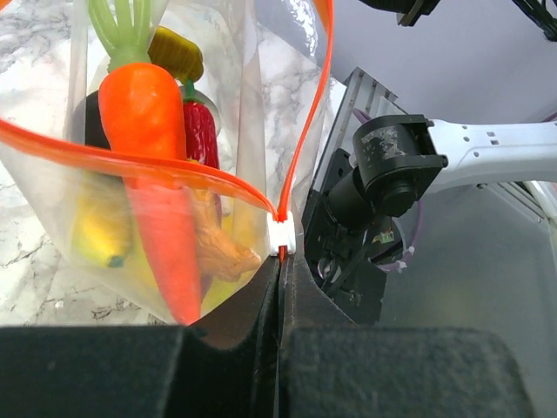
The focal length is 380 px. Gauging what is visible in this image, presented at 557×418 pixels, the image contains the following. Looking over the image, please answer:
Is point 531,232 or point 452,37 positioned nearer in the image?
point 452,37

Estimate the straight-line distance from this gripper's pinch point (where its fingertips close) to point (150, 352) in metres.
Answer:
0.117

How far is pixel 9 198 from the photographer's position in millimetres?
302

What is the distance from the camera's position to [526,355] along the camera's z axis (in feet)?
1.678

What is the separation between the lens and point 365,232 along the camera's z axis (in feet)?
1.479

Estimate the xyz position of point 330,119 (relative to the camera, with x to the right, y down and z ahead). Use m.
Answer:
(0.077, -0.131, 0.551)

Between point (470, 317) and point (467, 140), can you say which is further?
point (470, 317)

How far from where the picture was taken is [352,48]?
63.1cm

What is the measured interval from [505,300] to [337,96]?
40.7 centimetres

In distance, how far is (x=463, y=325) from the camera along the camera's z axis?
0.476m

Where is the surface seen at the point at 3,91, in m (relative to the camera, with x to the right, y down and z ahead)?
(-0.238, -0.102, 0.341)

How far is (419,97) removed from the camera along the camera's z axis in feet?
2.151

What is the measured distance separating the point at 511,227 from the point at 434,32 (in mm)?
368

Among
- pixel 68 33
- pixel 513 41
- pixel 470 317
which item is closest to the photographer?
pixel 68 33

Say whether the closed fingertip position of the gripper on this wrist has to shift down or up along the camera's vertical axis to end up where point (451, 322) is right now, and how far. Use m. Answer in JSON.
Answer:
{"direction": "down", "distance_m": 0.125}

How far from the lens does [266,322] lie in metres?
0.080

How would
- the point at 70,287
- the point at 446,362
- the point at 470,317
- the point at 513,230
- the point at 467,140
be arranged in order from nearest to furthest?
the point at 446,362, the point at 70,287, the point at 467,140, the point at 470,317, the point at 513,230

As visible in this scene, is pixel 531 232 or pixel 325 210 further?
pixel 531 232

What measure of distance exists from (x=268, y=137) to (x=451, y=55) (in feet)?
1.161

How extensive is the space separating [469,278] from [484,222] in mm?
143

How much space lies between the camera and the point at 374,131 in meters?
0.361

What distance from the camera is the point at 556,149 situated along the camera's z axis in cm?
36.7

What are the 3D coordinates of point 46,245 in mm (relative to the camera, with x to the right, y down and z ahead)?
(-177, 28, 298)

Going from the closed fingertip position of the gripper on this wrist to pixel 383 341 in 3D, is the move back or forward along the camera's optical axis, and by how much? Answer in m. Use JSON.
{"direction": "back", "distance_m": 0.117}

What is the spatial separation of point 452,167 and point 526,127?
10.8 centimetres

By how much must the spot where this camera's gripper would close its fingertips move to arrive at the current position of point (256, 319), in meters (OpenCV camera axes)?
(-0.007, 0.003, -0.067)

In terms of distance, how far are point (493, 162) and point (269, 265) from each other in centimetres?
32.4
